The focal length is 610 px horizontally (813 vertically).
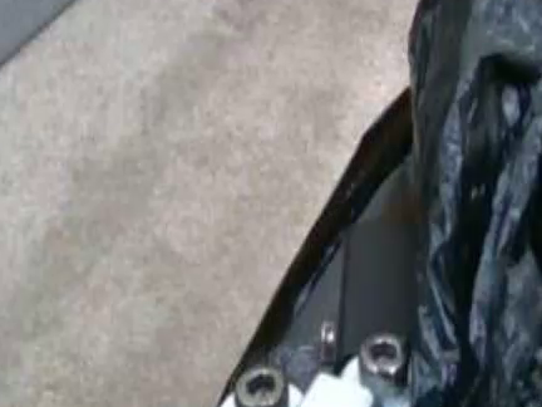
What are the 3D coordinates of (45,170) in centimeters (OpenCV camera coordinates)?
(-18.5, -2.1, 56.0)

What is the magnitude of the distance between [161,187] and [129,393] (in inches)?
6.00

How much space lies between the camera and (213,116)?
61.4 cm

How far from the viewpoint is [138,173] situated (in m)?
0.57

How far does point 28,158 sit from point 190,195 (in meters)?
0.14

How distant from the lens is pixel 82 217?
53.5 cm

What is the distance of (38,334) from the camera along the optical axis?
0.47 meters

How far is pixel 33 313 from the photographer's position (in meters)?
0.48

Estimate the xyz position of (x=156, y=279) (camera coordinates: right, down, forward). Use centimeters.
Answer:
(-8.7, 4.5, 50.6)

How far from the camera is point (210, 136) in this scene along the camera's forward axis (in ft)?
1.96

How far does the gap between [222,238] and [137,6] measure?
0.26 metres

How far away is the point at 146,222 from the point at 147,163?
5.2cm

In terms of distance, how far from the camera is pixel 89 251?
51.7 cm

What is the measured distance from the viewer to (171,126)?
0.60 metres

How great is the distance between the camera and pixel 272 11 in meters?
0.71

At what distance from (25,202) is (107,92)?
11.9cm

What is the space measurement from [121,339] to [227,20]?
32.0 cm

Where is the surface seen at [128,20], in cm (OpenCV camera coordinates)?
(-14.4, -14.2, 67.8)
